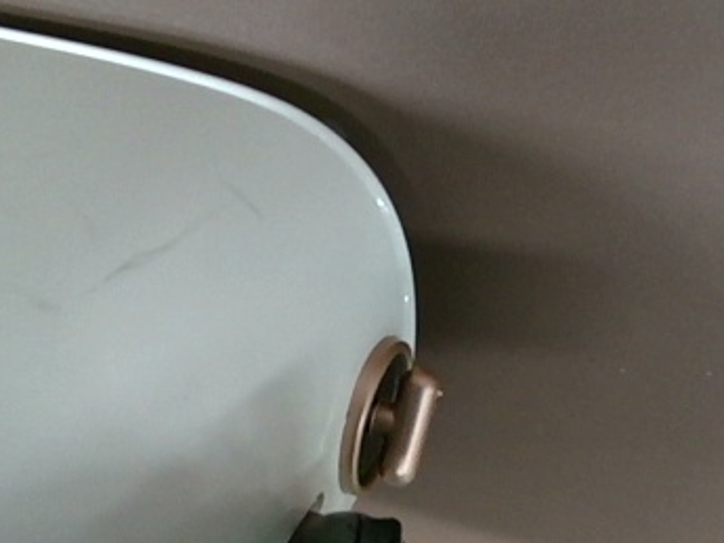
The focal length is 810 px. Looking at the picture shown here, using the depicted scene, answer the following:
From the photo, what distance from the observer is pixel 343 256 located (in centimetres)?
17.4

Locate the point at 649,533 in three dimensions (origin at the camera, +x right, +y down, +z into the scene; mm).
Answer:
(88, 80, 241)

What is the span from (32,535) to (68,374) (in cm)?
2.4

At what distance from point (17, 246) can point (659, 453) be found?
0.17 metres

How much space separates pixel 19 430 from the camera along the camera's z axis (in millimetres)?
118

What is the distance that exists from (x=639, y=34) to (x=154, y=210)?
0.11 meters

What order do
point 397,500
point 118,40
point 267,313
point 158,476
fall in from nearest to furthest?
point 158,476
point 267,313
point 118,40
point 397,500

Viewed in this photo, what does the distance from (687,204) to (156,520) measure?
0.13m

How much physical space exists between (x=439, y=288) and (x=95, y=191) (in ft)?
0.34

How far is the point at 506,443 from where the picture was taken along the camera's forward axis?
245mm

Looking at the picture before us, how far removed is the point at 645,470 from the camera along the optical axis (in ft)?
0.75

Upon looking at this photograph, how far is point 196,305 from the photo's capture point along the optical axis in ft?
0.47

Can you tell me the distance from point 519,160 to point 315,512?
0.311 ft

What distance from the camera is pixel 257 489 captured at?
149mm

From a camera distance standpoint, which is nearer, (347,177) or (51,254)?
(51,254)

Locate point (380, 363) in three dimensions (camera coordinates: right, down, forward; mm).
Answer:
(5, 21, 187)

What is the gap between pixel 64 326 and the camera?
13.1 cm

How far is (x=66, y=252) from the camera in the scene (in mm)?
141

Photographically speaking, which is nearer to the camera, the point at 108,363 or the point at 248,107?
the point at 108,363

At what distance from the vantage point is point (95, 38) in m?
0.23

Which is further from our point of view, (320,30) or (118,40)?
(118,40)

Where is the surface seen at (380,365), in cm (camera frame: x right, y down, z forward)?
(0.5, 2.2, 18.7)

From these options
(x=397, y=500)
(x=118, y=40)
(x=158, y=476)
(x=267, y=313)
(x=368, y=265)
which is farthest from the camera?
(x=397, y=500)
